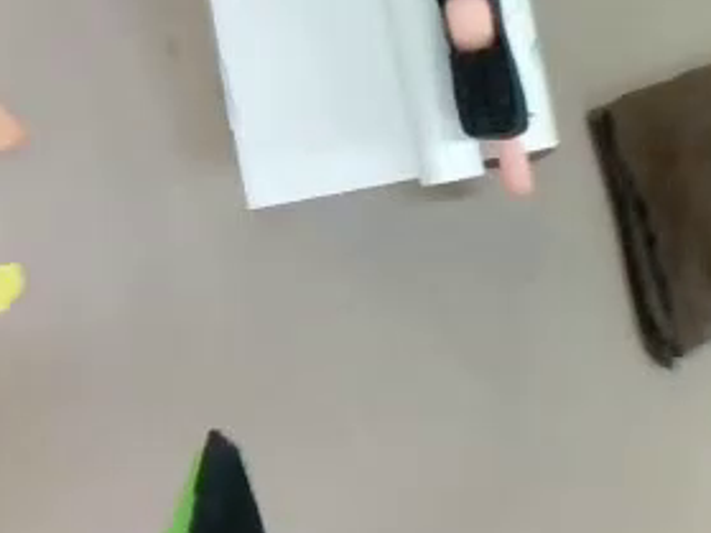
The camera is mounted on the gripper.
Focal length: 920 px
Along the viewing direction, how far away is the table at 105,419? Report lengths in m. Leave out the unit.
0.380

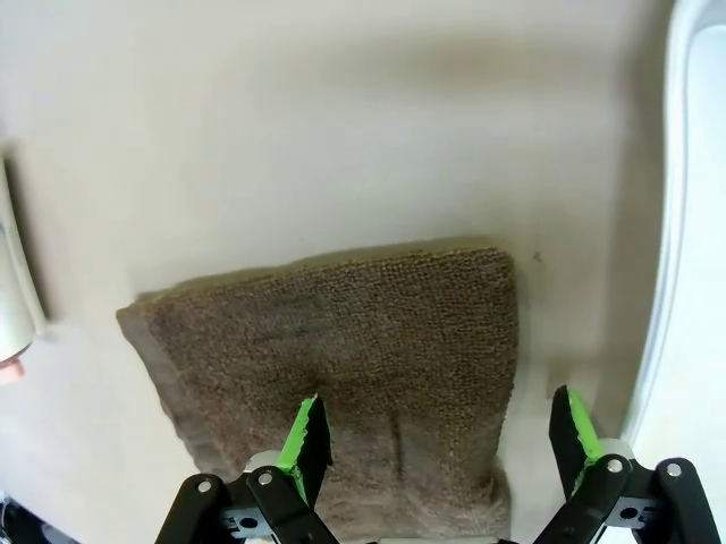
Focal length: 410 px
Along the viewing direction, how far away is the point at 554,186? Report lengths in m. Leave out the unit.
0.116

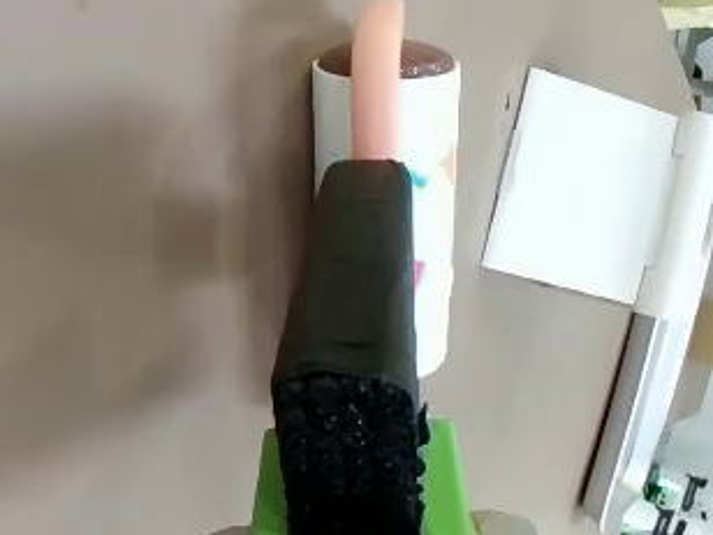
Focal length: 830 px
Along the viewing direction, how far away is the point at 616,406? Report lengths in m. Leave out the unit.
0.783

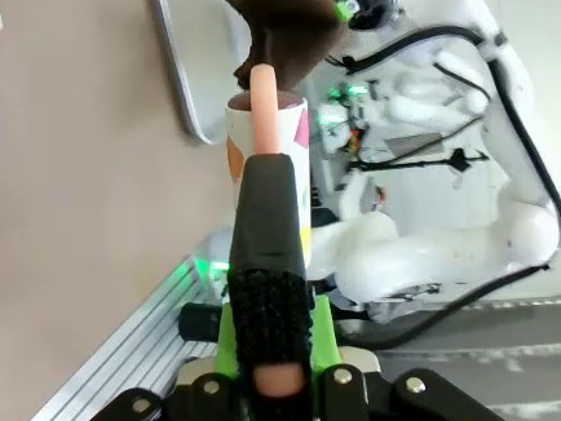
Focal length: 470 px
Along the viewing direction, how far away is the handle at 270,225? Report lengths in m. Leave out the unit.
0.129

